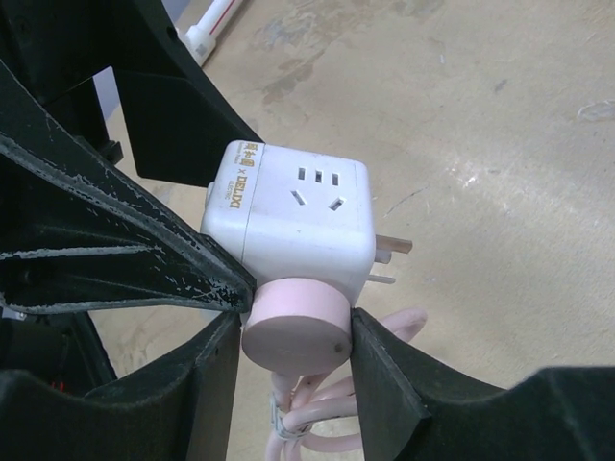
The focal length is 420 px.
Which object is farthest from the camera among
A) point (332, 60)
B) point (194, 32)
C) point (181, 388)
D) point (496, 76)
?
point (194, 32)

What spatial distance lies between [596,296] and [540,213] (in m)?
0.05

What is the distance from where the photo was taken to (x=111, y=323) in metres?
0.41

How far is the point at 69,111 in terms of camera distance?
0.15 meters

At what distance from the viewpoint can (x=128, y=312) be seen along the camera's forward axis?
40.0 centimetres

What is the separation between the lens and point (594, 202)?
0.729 ft

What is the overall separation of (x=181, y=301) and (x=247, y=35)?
0.41 meters

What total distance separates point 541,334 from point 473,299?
38 millimetres

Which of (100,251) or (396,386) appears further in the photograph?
(100,251)

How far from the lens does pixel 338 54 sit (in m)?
0.37

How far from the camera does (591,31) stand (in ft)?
0.84

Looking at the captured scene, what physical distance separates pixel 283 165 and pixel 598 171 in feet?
0.59

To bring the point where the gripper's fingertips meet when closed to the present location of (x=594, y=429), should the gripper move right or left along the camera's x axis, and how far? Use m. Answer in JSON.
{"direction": "right", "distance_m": 0.028}

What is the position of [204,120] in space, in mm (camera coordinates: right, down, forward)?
(-42, -45, 170)

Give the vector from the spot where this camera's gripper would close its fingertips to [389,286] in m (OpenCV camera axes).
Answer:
(0.057, 0.008, 0.119)

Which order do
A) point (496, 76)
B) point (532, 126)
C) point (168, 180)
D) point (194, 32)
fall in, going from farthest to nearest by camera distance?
point (194, 32) → point (496, 76) → point (532, 126) → point (168, 180)

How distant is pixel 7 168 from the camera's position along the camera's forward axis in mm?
112

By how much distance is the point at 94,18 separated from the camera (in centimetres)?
15.2

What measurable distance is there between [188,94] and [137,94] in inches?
0.87

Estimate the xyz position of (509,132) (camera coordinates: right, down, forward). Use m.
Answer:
(0.126, -0.061, 0.261)

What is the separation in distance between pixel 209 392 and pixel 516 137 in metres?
0.24

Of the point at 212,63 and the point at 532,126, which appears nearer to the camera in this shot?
the point at 532,126

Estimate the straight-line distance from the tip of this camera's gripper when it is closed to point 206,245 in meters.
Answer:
0.04

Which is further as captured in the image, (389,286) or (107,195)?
(389,286)

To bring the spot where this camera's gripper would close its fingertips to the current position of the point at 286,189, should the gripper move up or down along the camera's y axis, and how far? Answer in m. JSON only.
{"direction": "up", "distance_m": 0.042}

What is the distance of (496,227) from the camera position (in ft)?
0.80

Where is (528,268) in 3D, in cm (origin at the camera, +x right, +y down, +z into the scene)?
(12.0, 2.1, 22.7)
